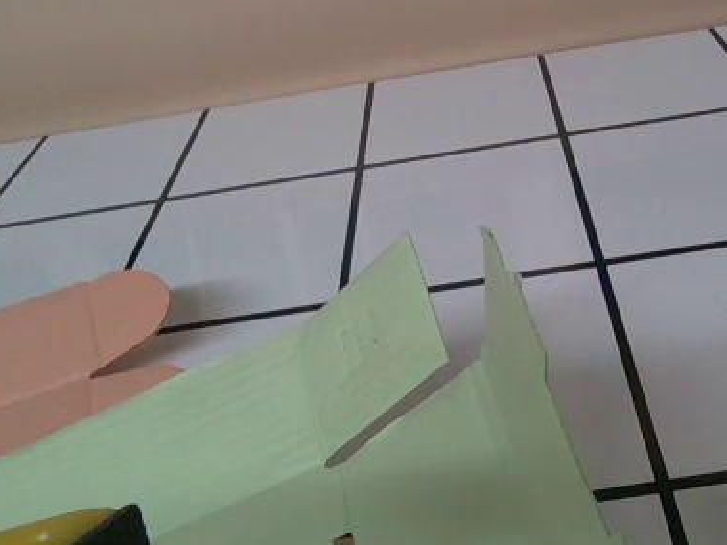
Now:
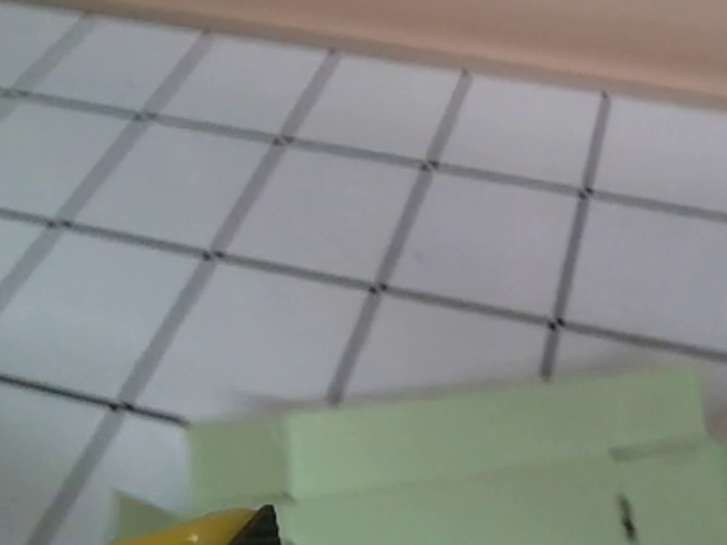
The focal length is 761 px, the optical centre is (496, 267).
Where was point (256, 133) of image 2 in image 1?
out of view
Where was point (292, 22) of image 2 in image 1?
out of view
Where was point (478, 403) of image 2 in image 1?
out of view
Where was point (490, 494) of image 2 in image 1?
out of view
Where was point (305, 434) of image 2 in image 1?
out of view
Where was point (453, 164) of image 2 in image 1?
out of view
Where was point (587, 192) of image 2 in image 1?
out of view
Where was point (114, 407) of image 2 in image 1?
out of view
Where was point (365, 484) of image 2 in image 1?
out of view
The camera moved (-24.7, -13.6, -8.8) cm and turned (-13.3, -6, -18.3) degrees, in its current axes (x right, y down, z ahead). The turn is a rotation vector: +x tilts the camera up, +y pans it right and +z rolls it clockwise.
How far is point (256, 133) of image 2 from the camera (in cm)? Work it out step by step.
In image 1: out of view, so can't triangulate
Depth by eye ~ 49.7 cm
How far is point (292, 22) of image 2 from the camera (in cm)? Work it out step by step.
In image 1: out of view, so can't triangulate
Depth by eye ~ 57.5 cm
